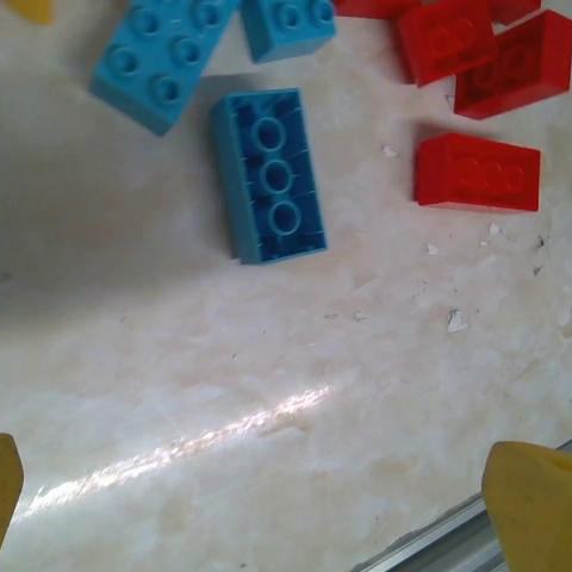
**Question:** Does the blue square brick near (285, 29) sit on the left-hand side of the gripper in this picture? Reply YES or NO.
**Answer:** NO

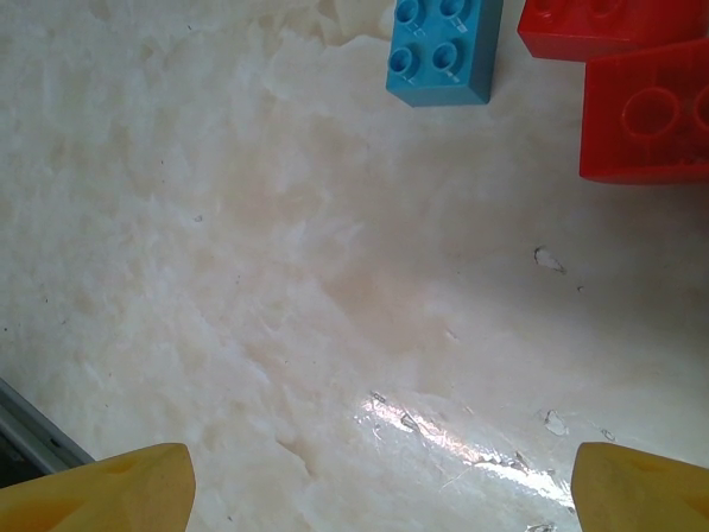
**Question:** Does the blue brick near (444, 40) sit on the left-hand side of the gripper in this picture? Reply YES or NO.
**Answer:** NO

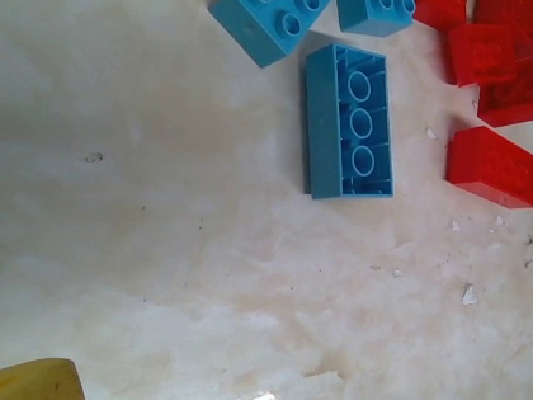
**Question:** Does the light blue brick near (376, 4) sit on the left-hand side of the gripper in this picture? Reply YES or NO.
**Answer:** NO

